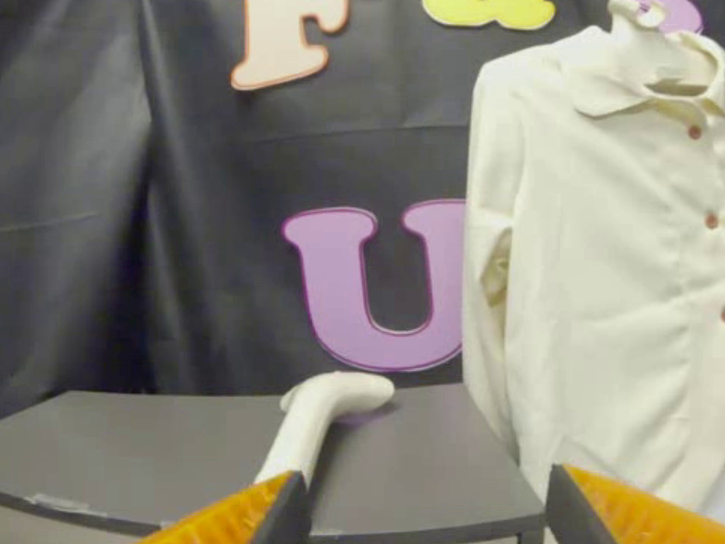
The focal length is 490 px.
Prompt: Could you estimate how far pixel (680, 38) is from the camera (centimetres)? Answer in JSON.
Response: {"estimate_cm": 42.0}

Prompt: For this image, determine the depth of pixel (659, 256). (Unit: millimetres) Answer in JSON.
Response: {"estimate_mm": 374}

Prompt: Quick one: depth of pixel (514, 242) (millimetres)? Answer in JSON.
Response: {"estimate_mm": 394}

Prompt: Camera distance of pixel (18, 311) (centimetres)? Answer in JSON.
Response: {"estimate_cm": 62.6}

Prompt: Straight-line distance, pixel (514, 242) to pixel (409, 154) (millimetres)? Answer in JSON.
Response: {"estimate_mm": 406}

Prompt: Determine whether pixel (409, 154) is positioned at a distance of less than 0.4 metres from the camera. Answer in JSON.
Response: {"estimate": false}

